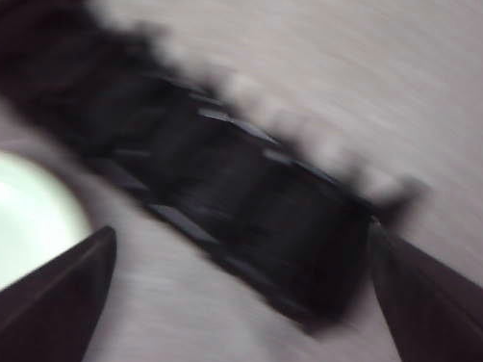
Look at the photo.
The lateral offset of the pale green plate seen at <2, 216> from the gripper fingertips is 17.9 cm left.
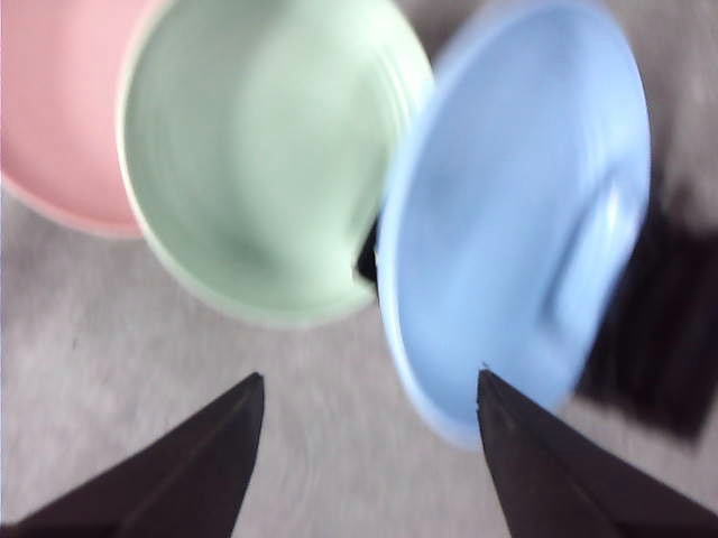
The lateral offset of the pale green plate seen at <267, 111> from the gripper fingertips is 5.8 cm left.
